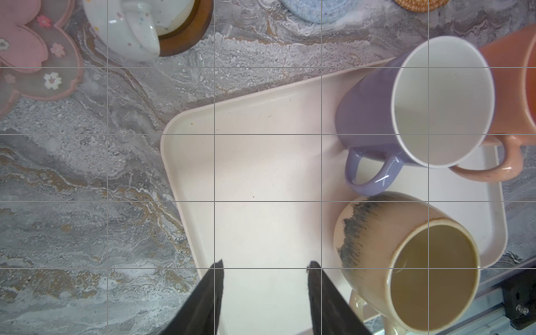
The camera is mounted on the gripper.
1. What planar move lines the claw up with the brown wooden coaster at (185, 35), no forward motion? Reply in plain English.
The move is 7.3 centimeters to the left and 11.0 centimeters up.
